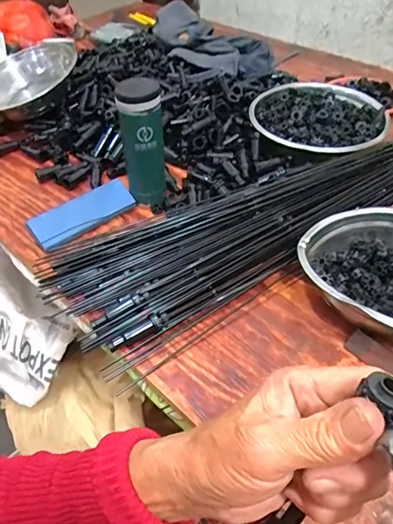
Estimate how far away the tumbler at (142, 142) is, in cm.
61.9
